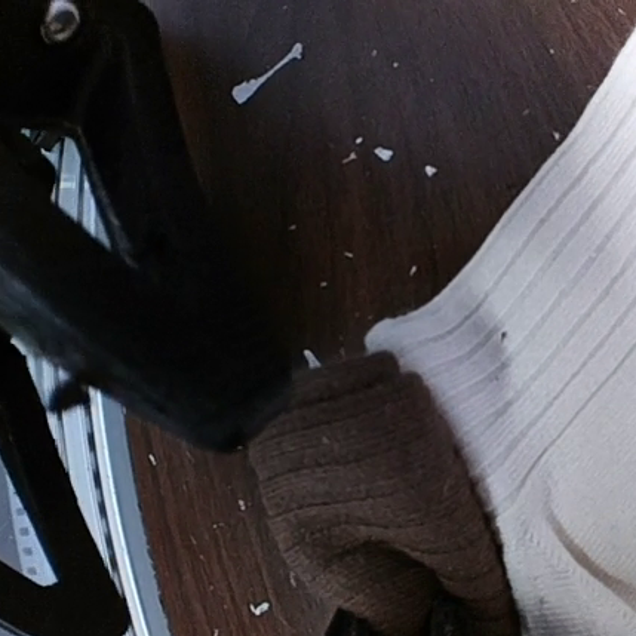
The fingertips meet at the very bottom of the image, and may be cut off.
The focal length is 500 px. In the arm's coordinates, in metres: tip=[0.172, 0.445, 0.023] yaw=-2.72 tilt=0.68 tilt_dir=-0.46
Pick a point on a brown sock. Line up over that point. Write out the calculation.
Brown sock: pixel (359, 506)
Going straight down, the gripper lands at: (401, 622)
Offset right in the picture ≈ -0.002 m
Offset up in the picture ≈ 0.027 m
Picture right, in the arm's axes = (cos(yaw), sin(yaw)) = (cos(-2.72), sin(-2.72)) = (-0.912, -0.409)
Picture up, in the arm's axes = (-sin(yaw), cos(yaw)) = (0.409, -0.912)
Move = offset right × picture right + offset up × picture up = -0.002 × (-0.912, -0.409) + 0.027 × (0.409, -0.912) = (0.013, -0.024) m
Target = tip + move = (0.172, 0.445) + (0.013, -0.024) = (0.185, 0.421) m
Distance to move = √(0.013² + (-0.024)²) = 0.027 m
Lined up already (within 0.02 m)? 0.027 ≥ 0.02, so no
